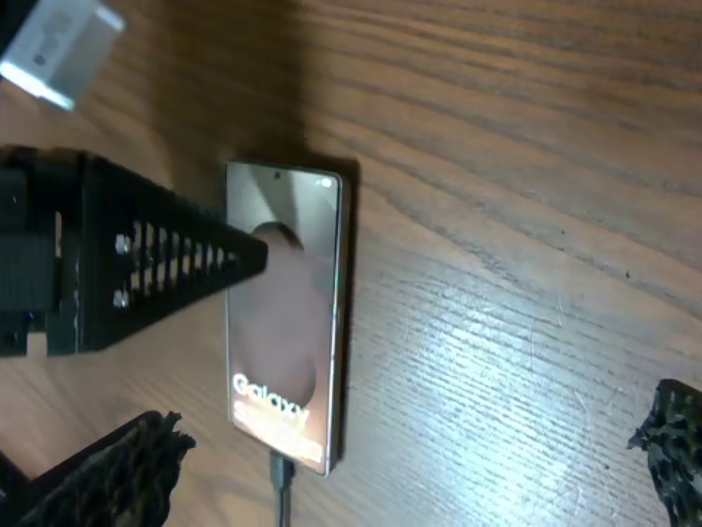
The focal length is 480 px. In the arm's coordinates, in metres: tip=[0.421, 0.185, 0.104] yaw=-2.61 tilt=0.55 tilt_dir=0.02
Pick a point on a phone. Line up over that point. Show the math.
Phone: at (285, 202)
Going straight down, the gripper lands at: (526, 307)
Gap right in the image ≈ -0.113 m
Gap up in the image ≈ 0.040 m
Image right, in the arm's axes = (cos(yaw), sin(yaw)) = (cos(-2.61), sin(-2.61)) = (-0.862, -0.507)
Image up, in the arm's axes = (-sin(yaw), cos(yaw)) = (0.507, -0.862)
Move = gap right × image right + gap up × image up = -0.113 × (-0.862, -0.507) + 0.040 × (0.507, -0.862) = (0.118, 0.023) m
New position = tip + move = (0.421, 0.185) + (0.118, 0.023) = (0.539, 0.208) m
Length of the move = √(0.118² + 0.023²) = 0.120 m
Already lined up (within 0.02 m)? 0.120 ≥ 0.02, so no
